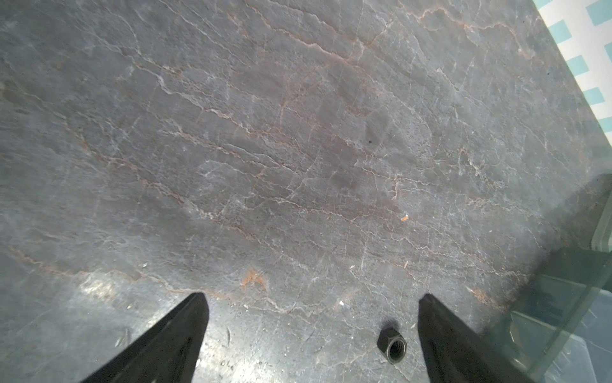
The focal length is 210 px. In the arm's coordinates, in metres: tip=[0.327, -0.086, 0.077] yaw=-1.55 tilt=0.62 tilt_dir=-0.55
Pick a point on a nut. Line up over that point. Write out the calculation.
Nut: at (392, 343)
Going straight down, the gripper lands at: (276, 264)
Offset right in the image ≈ 0.093 m
Offset up in the image ≈ -0.067 m
Image right, in the arm's axes = (cos(yaw), sin(yaw)) = (cos(-1.55), sin(-1.55)) = (0.021, -1.000)
Image up, in the arm's axes = (-sin(yaw), cos(yaw)) = (1.000, 0.021)
Move = offset right × image right + offset up × image up = 0.093 × (0.021, -1.000) + (-0.067) × (1.000, 0.021) = (-0.065, -0.094) m
Target = tip + move = (0.327, -0.086) + (-0.065, -0.094) = (0.262, -0.180) m
Length of the move = √((-0.065)² + (-0.094)²) = 0.114 m
Lined up before moving (within 0.02 m)? 0.114 ≥ 0.02, so no
